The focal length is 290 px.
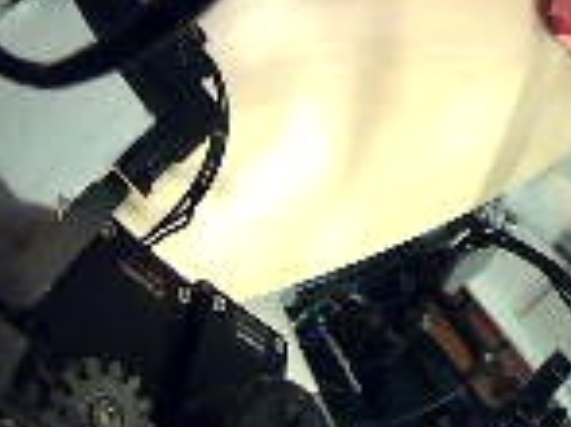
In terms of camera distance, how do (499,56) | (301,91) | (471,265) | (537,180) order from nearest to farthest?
(301,91)
(499,56)
(537,180)
(471,265)

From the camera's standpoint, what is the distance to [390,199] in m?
0.20

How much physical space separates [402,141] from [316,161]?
56 millimetres

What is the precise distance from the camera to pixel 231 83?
10.1cm

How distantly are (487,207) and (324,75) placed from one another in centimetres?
43.3

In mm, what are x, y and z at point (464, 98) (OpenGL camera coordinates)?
(113, 67, -155)

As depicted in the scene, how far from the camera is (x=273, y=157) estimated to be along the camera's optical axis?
0.14 meters

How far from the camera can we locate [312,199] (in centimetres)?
16.7

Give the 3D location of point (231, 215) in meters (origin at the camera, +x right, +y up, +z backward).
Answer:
(-0.028, -0.002, -0.153)

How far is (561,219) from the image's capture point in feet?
1.01

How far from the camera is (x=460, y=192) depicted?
9.44 inches

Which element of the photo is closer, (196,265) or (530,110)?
(196,265)

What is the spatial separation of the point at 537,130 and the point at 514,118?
0.08 m

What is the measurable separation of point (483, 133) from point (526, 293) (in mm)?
1575

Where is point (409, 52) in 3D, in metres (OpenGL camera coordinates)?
(0.059, 0.074, -0.117)

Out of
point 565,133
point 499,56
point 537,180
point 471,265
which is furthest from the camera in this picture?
point 471,265

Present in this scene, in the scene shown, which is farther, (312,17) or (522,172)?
(522,172)

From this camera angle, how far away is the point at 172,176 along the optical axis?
122mm

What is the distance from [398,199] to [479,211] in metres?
0.31

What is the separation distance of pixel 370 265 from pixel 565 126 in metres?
0.32

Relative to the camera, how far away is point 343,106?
127 millimetres

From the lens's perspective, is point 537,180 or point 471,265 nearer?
point 537,180

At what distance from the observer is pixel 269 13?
86 millimetres
